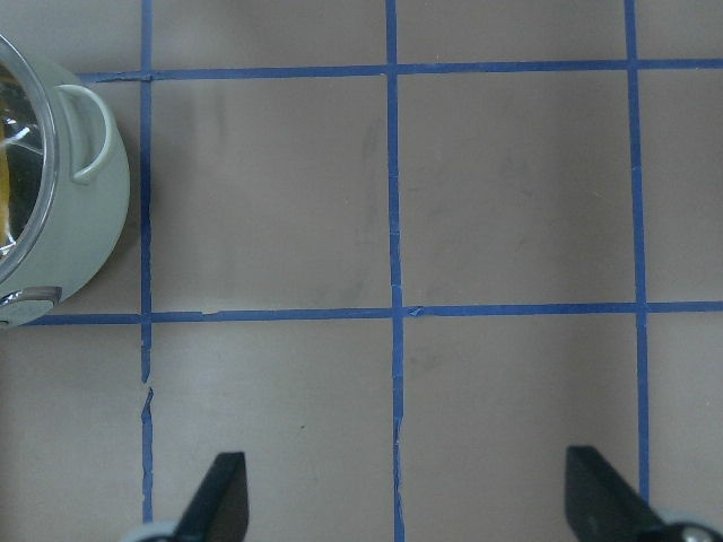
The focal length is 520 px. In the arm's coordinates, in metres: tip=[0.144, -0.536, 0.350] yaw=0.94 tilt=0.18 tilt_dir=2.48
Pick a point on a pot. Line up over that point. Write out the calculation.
Pot: pixel (63, 160)
Where the gripper would land: (379, 361)
Gap right in the image: about -0.230 m
Gap up in the image: about 0.164 m
Image right, in the arm's axes = (cos(yaw), sin(yaw)) = (cos(0.94), sin(0.94)) = (0.590, 0.808)
Image up, in the arm's axes = (-sin(yaw), cos(yaw)) = (-0.808, 0.590)
Move = gap right * image right + gap up * image up = -0.230 * (0.590, 0.808) + 0.164 * (-0.808, 0.590) = (-0.268, -0.089) m
Goal = tip + move = (0.144, -0.536) + (-0.268, -0.089) = (-0.124, -0.625) m
Length of the move = sqrt((-0.268)^2 + (-0.089)^2) = 0.282 m
Lined up before moving (within 0.02 m)? 0.282 >= 0.02, so no
